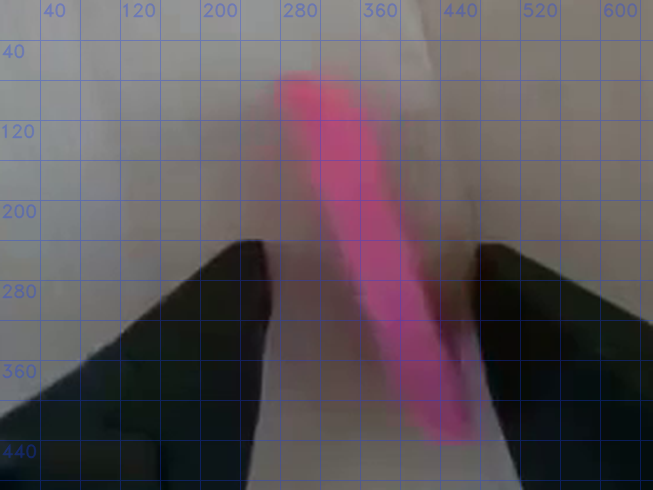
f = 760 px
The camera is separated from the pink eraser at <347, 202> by 9.7 cm.
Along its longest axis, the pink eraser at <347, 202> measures 5.2 cm.
